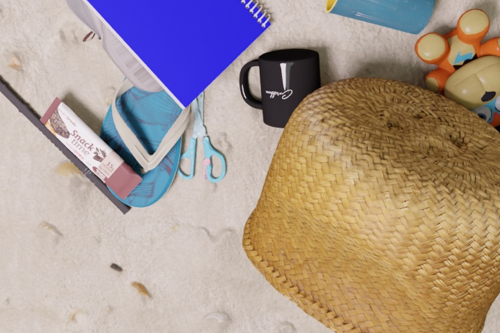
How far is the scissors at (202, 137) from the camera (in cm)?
88.8
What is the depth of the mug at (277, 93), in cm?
83.8
